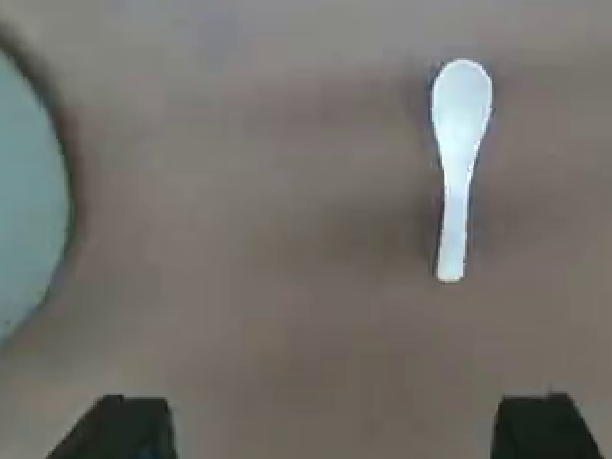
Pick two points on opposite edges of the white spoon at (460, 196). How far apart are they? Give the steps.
Physical size ≈ 14.0 cm
Endpoints: (460, 61), (460, 279)
Size in pixels = 279 − 61 = 218 px
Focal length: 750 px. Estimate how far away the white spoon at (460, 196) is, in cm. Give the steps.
Depth = focal length × physical size / size in pixels = 750 × 14.0 / 218 = 48.2 cm
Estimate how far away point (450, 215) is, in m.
0.473
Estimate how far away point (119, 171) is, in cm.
47.1
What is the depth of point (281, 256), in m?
0.485
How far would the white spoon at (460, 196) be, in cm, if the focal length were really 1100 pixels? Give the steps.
Depth = focal length × physical size / size in pixels = 1100 × 14.0 / 218 = 70.6 cm
